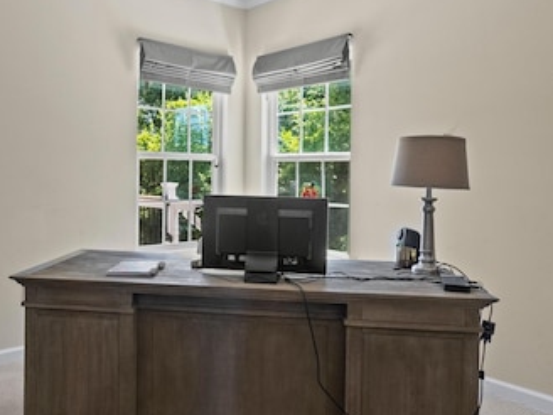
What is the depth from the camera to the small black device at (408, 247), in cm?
241.8
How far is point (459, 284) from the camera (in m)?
2.021
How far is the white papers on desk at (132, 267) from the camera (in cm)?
224.8
